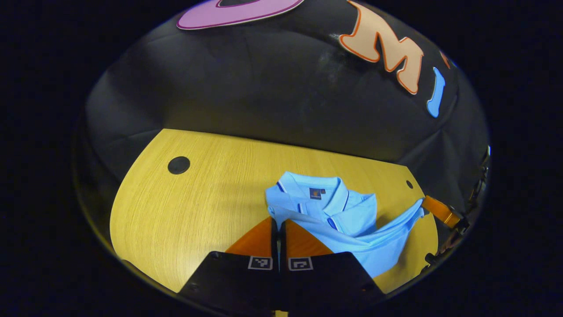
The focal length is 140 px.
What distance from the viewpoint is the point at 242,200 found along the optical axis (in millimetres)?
237

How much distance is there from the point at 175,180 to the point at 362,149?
53.2 centimetres

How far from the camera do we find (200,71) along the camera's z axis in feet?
0.62

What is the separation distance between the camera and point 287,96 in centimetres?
26.7

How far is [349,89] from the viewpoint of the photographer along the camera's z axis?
247 millimetres

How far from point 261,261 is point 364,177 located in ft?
1.36

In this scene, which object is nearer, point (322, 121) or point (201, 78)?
point (201, 78)

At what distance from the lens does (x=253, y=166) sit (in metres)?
0.31

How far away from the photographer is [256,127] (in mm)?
336

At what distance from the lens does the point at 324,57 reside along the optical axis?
0.19 meters

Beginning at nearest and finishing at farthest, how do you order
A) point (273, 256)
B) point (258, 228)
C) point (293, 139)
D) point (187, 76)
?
point (273, 256)
point (258, 228)
point (187, 76)
point (293, 139)

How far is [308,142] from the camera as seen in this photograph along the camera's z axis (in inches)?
15.29

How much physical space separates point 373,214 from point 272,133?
33.8 centimetres

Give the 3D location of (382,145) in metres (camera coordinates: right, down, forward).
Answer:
(0.354, -0.060, 0.401)

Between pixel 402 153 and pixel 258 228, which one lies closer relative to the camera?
pixel 258 228

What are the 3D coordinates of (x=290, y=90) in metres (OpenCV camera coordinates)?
(0.018, -0.161, 0.256)

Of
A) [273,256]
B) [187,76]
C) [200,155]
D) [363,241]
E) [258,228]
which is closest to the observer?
[273,256]

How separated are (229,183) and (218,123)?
17.4 centimetres

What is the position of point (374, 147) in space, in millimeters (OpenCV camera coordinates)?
(327, -49, 411)

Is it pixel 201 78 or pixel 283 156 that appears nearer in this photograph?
pixel 201 78

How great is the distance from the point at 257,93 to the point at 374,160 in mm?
504

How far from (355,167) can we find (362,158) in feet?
0.30

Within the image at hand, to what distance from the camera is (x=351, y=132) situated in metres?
0.35
